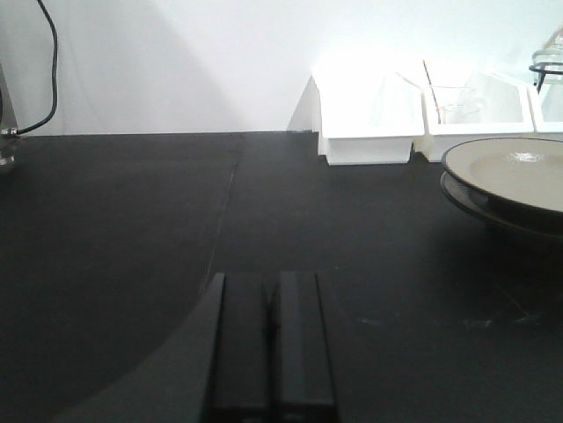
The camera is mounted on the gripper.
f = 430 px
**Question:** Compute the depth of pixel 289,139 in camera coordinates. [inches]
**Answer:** Approximately 33.2 in.

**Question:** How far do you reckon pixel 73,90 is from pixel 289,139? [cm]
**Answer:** Approximately 44.8 cm.

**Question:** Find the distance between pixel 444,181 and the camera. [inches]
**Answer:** Approximately 19.7 in.

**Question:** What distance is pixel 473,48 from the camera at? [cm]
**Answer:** Approximately 83.3 cm.

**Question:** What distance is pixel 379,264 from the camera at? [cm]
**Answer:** Approximately 44.9 cm.

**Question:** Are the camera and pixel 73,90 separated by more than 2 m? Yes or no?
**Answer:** No.

